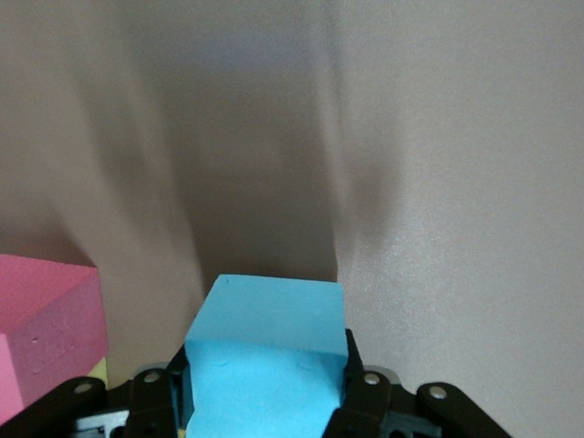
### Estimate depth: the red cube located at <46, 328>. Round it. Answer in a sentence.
That's 17 cm.

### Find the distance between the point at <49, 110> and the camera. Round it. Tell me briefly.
17 cm, roughly.

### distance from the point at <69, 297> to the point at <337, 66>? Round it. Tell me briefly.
About 17 cm apart.

